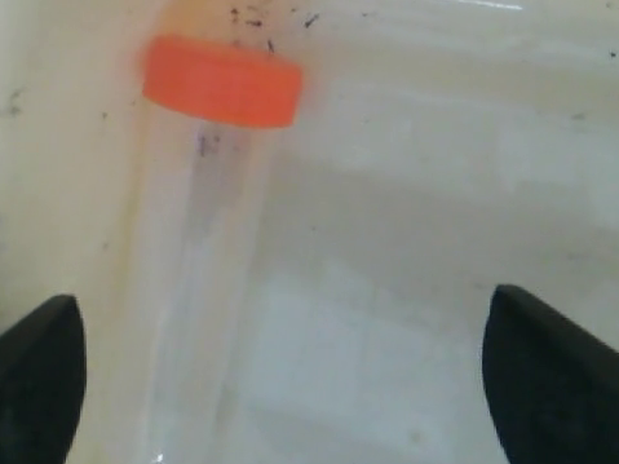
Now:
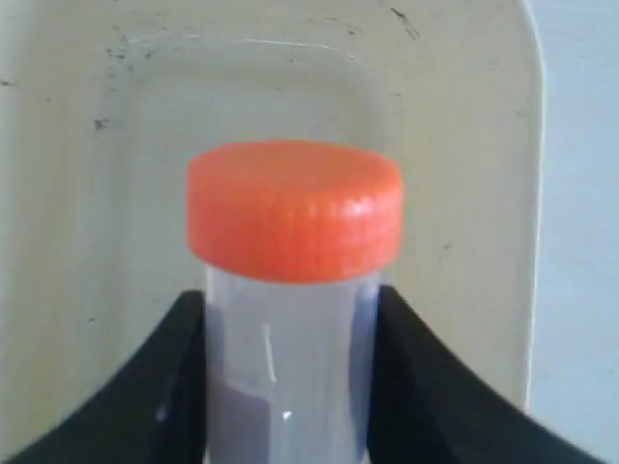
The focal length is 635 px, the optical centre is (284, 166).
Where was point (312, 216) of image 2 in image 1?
moved
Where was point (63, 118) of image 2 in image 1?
[124, 141]
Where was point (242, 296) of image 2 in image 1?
moved
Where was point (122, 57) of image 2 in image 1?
[243, 23]
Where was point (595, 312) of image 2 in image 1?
out of view
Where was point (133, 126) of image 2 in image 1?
[255, 158]
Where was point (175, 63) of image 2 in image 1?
[348, 43]
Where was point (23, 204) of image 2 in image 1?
hidden
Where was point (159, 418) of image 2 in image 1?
on the gripper
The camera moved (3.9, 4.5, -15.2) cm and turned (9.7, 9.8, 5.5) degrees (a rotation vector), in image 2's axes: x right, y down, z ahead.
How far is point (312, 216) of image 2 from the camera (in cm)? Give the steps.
In image 1: it moved, so can't triangulate
Depth ≈ 8.6 cm
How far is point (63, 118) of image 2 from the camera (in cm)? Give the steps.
In image 1: (124, 141)
Lens distortion: small
Corrected for the turn = (124, 141) rotated by (-9.7, -9.8, -5.5) degrees = (3, 273)
Shift in y = 273 - 118 = 155 px
Pixels from centre = 273 - 166 = 107 px
Depth = (focal length · move down - pixels from centre · move ahead) / shift = (635 · 4.5 - 107 · (-15.2)) / 155 = (2857.5 - (-1626.4)) / 155 = 4483.9 / 155 = 28.9 cm
